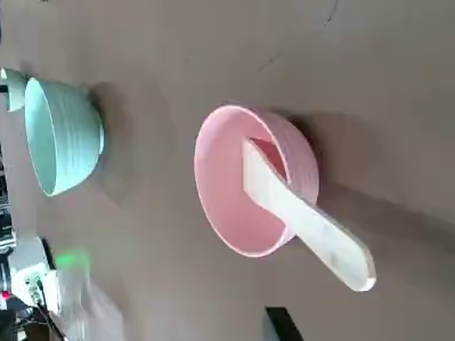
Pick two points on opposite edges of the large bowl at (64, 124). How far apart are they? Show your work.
Physical size: about 16.8 cm
Opposite edges: (64, 84), (64, 191)
Apparent size = 191 - 84 = 107 px
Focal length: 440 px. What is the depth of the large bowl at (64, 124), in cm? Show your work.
Depth = focal length * physical size / apparent size = 440 * 16.8 / 107 = 69.1 cm
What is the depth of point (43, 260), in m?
1.28
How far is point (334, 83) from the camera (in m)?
0.32
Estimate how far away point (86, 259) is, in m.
0.97
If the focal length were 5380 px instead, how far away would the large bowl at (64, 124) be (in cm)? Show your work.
Depth = focal length * physical size / apparent size = 5380 * 16.8 / 107 = 844.7 cm
